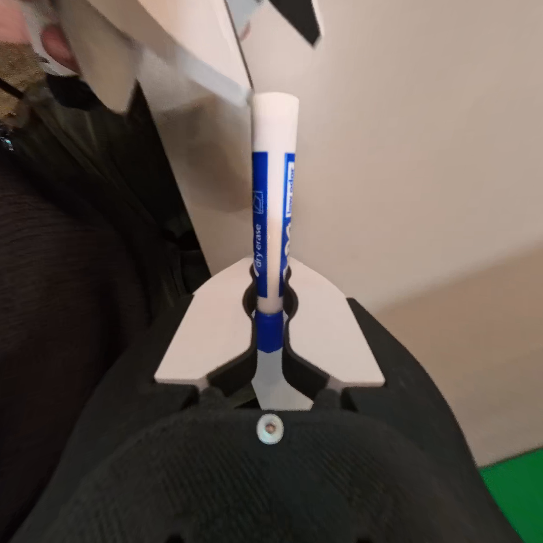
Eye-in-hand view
What is the depth value of the table at pixel (411,176)?
~6.6 inches
What is the depth value of pixel (53,227)?
~7.0 inches
What is the depth value of the blue-and-white whiteboard marker at pixel (273,188)?
~3.6 inches
What is the depth value of pixel (260,172)?
~3.6 inches
What is the depth value of pixel (474,258)?
~6.6 inches
What is the depth value of pixel (479,176)?
~6.5 inches
Tell me if pixel (260,333) is farther away than pixel (313,314).
yep
